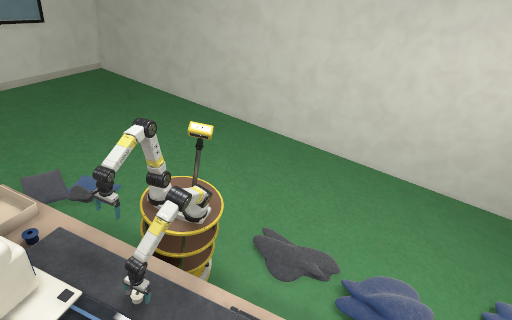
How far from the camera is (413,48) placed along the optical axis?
382.2 cm

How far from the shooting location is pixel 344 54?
4.139m

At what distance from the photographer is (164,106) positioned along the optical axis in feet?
16.295

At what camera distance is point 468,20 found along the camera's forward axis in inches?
137.42

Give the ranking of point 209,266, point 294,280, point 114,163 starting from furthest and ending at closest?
1. point 294,280
2. point 209,266
3. point 114,163

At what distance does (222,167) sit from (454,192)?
4032 millimetres

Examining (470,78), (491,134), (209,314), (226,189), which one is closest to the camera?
(209,314)

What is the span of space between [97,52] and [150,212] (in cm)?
524.8

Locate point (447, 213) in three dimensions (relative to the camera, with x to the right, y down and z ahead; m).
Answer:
(3.051, 0.852, 4.226)

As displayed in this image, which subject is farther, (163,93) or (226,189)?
(163,93)

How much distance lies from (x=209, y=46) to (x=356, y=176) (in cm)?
345.0

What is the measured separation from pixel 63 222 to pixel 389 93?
14.500 feet

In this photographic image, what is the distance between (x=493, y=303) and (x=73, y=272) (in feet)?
13.316

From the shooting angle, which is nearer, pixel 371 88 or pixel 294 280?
pixel 294 280

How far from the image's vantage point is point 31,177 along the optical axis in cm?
287.2

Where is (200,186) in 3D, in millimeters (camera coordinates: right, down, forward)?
(-354, 169, 1692)

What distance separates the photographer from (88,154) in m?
3.409

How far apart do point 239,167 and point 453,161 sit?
138.93 inches

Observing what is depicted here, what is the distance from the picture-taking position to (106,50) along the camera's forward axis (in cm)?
549.7

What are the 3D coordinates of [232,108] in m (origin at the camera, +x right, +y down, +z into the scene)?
(-0.461, -1.010, 5.205)

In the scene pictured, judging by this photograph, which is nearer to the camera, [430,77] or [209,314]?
[209,314]

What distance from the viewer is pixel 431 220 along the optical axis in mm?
3970

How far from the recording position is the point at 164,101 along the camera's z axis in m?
5.136
